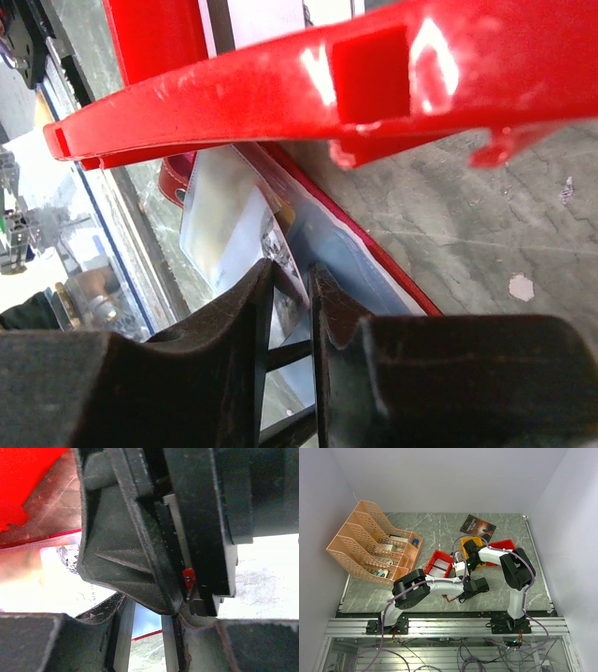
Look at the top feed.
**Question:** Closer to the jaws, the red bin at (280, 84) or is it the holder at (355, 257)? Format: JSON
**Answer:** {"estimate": "holder"}

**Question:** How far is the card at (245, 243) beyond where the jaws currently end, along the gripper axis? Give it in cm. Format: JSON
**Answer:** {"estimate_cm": 1.4}

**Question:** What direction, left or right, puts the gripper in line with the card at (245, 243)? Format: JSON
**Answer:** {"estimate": "left"}

